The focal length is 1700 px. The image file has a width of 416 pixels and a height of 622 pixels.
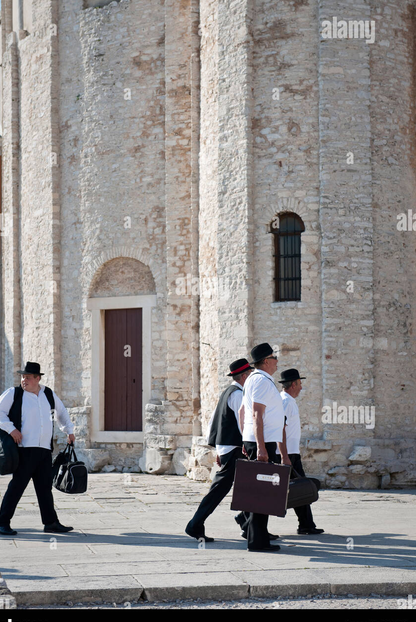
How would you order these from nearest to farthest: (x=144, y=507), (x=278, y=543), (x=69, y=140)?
(x=278, y=543) → (x=144, y=507) → (x=69, y=140)

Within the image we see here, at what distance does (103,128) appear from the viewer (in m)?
34.2

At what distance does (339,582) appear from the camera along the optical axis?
1269 centimetres

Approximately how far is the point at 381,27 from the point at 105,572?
1668cm

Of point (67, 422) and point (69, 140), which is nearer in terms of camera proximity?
point (67, 422)

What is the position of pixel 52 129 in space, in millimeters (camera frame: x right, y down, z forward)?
(-3270, -3832, 35769)

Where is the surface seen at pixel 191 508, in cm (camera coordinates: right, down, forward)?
(-22, 262, 2255)

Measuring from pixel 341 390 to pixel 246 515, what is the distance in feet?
33.9

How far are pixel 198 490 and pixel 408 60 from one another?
821 cm

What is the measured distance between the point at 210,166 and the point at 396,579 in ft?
58.2

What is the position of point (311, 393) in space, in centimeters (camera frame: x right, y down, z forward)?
(165, 133, 2719)

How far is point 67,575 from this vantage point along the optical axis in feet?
42.9

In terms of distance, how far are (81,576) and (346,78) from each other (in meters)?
16.0

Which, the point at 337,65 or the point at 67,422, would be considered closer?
the point at 67,422

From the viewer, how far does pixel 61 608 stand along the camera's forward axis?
1158 cm

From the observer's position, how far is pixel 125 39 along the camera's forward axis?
33867 millimetres

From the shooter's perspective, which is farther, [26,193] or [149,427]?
[26,193]

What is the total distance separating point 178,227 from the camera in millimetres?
31748

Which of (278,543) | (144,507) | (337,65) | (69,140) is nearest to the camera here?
(278,543)

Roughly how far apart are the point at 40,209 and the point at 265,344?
21.1 meters

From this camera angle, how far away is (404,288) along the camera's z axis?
28.2 m

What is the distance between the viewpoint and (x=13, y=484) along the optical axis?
17713 mm

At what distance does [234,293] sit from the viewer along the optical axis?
93.3ft
